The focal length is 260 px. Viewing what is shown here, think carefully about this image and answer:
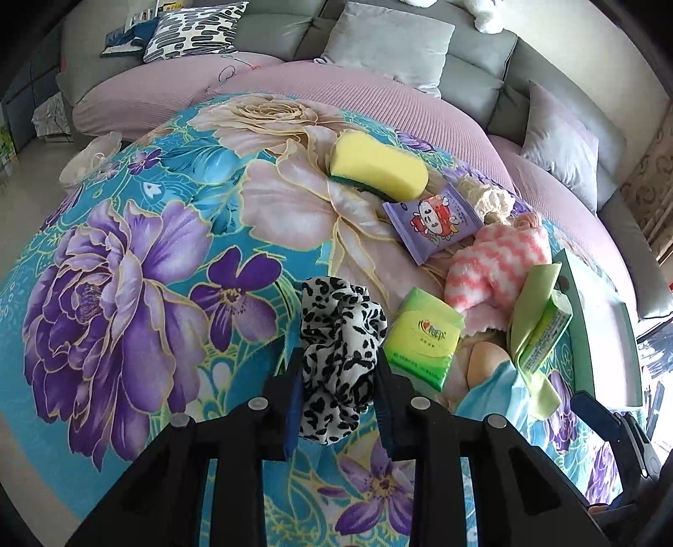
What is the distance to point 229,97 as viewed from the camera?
0.316 m

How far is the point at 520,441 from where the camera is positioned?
5.2 cm

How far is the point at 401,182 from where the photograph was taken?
22.0cm

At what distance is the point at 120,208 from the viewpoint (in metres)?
0.166

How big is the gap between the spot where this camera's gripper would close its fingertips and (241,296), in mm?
75

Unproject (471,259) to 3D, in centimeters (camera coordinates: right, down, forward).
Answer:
(10.6, -2.4, 18.2)

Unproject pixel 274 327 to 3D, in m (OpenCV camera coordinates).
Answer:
(-0.038, 0.024, 0.158)

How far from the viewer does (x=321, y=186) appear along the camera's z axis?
0.230 meters

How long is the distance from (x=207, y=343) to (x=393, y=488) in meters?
0.146

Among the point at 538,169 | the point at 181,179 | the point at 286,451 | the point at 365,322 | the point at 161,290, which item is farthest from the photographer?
the point at 538,169

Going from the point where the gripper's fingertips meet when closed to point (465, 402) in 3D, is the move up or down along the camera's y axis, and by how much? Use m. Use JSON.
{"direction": "down", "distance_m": 0.040}

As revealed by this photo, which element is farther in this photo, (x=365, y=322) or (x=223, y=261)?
(x=223, y=261)

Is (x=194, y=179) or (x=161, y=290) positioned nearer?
(x=161, y=290)

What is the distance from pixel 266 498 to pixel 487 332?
0.208 meters

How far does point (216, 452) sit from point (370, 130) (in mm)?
394

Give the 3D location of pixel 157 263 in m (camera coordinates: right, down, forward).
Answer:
(-0.131, -0.019, 0.157)

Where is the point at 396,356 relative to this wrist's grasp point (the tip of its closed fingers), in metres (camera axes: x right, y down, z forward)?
(0.037, 0.005, 0.017)

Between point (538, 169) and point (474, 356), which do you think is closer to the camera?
point (474, 356)

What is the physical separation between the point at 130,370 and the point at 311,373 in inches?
4.74

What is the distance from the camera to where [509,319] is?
18.8 cm

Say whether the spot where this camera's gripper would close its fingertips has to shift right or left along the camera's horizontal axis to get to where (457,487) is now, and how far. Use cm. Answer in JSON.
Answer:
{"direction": "right", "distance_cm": 2.9}

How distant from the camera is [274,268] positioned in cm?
17.8

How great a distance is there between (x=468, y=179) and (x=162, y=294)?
1.101ft

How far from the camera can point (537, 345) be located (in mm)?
156

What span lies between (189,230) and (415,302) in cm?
18.0

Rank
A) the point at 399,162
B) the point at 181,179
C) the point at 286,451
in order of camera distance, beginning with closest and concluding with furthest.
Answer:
the point at 286,451 → the point at 181,179 → the point at 399,162

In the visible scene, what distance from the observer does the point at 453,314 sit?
6.75 inches
